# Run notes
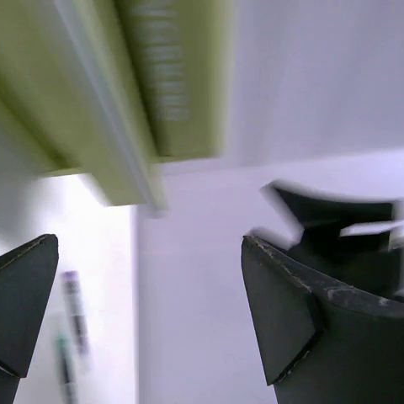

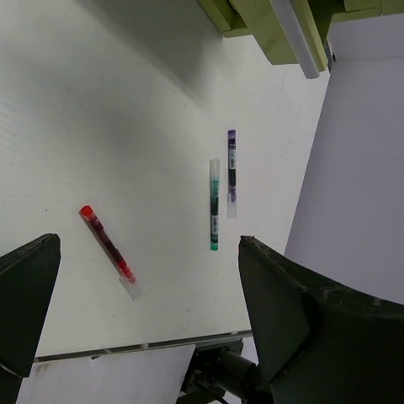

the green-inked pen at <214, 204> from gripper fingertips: 343mm.
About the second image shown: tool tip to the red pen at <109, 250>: 192mm.
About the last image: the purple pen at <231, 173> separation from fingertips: 379mm.
